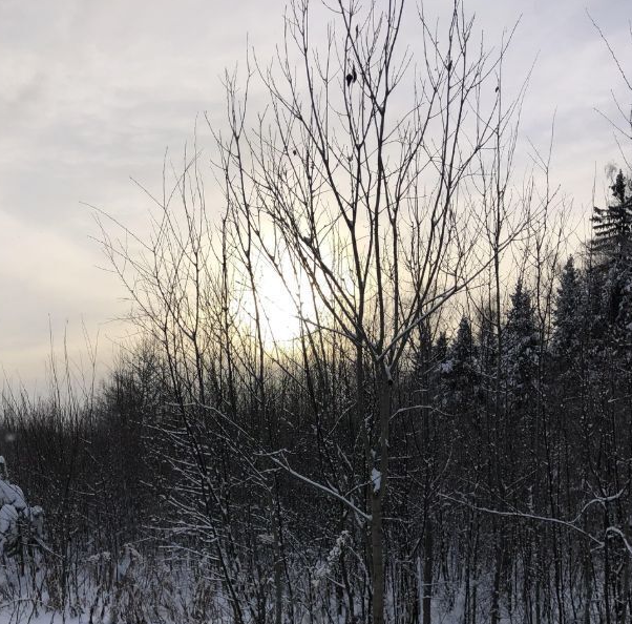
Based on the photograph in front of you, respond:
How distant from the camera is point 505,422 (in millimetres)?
7085

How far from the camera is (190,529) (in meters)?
6.42

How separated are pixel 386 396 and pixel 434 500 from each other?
5.33 metres

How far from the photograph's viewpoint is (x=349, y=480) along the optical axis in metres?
5.39

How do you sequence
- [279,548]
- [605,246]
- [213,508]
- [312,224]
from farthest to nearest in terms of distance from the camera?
[605,246], [213,508], [279,548], [312,224]

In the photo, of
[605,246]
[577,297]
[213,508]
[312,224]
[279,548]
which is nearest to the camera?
[312,224]

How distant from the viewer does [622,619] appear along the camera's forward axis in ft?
21.4

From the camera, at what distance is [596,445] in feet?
25.3

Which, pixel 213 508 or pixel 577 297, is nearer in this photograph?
pixel 213 508

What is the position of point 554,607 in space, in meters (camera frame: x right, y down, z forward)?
(3.30, 4.09, 8.81)

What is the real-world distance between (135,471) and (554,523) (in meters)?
14.2

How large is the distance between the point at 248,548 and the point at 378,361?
2.93 meters

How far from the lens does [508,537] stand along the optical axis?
736 centimetres

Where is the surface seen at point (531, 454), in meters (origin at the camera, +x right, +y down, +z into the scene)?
(2.61, 1.73, 7.77)

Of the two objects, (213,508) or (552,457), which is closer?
(213,508)

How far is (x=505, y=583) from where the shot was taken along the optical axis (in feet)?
23.8

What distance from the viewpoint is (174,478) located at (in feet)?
50.3

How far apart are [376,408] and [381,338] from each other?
2942 mm

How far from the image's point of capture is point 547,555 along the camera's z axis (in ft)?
27.1

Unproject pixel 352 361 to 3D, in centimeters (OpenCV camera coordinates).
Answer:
(37, 51, 650)

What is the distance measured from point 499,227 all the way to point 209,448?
3639mm

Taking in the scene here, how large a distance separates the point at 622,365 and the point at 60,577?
796 centimetres

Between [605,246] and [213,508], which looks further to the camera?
[605,246]
